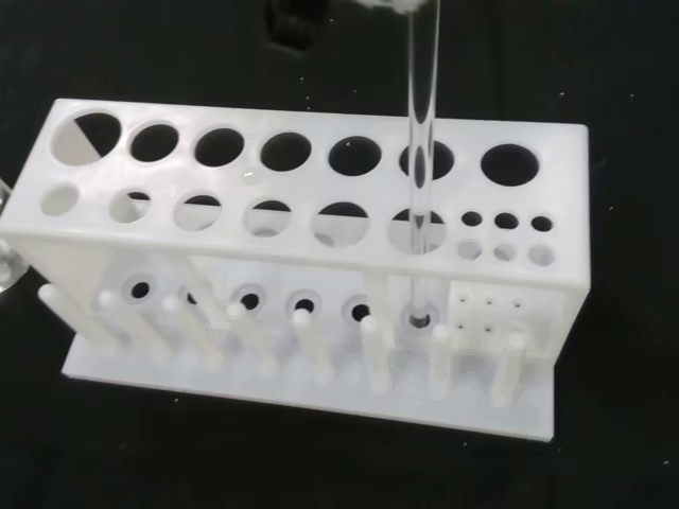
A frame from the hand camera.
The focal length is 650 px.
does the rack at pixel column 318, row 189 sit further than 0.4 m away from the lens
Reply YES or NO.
NO

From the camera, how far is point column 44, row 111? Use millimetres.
411 mm

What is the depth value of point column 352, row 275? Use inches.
12.8 in

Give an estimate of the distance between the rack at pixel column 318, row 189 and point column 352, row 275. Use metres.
0.083 m

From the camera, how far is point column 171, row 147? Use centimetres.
38.2 cm

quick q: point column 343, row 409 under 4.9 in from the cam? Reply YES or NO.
NO

